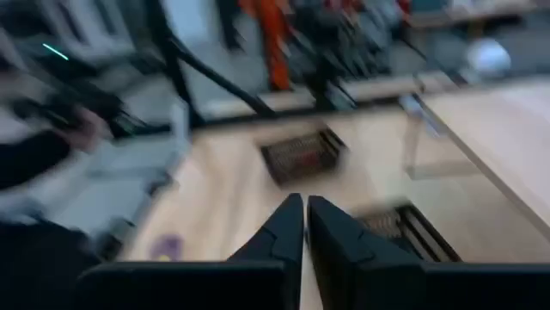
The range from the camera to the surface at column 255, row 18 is 2.38m.
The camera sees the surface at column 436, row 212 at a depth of 0.42m.
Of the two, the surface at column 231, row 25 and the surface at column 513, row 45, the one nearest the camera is the surface at column 513, row 45.
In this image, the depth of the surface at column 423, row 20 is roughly 1.85m.
